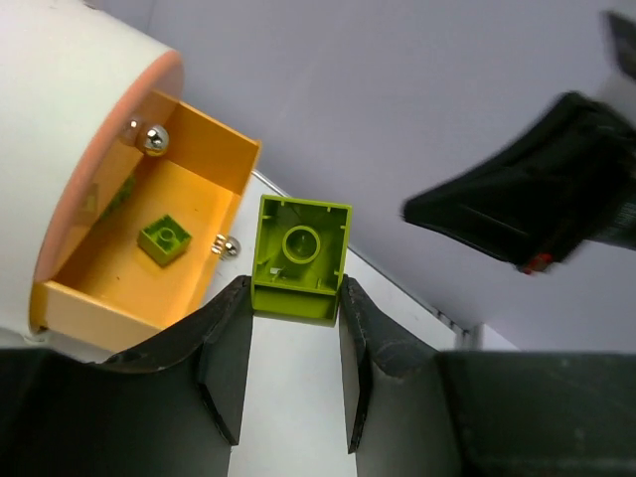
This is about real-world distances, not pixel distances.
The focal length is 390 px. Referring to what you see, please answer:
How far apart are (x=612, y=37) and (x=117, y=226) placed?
37.5cm

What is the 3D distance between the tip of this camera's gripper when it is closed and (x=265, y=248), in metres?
0.019

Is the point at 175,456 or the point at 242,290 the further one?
the point at 242,290

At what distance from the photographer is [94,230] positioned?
0.328 meters

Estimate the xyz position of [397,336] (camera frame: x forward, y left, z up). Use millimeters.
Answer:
(88, -20, -21)

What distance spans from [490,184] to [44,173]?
25.0 cm

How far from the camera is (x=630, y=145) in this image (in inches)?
8.08

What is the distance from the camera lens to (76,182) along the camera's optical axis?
201 millimetres

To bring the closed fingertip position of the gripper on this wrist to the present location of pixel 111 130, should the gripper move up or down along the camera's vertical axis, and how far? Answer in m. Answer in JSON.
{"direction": "up", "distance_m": 0.078}

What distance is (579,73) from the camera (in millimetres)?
444

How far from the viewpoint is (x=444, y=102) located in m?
0.512

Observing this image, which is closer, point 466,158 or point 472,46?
point 472,46

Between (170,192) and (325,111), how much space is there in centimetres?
28.3

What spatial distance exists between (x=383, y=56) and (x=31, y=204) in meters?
0.447

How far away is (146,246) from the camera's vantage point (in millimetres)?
337

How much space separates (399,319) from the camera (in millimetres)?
613

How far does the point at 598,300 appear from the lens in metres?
0.605

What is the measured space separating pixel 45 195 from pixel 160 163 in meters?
0.217

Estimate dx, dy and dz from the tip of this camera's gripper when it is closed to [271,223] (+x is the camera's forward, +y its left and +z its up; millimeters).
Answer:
(1, 10, 24)

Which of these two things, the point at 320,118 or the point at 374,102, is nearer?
the point at 374,102

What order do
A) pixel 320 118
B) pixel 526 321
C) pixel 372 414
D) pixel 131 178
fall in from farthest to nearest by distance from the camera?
pixel 526 321 → pixel 320 118 → pixel 131 178 → pixel 372 414

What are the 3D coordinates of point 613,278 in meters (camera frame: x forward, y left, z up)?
(0.577, -0.453, -0.054)

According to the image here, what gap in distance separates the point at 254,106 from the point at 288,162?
101 mm

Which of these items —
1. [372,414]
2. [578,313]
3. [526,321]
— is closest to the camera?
[372,414]

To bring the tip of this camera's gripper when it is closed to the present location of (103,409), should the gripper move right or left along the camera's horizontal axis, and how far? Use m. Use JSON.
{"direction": "left", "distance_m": 0.020}

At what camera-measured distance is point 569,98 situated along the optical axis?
230 mm

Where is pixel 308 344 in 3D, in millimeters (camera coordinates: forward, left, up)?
(499, 2, -130)
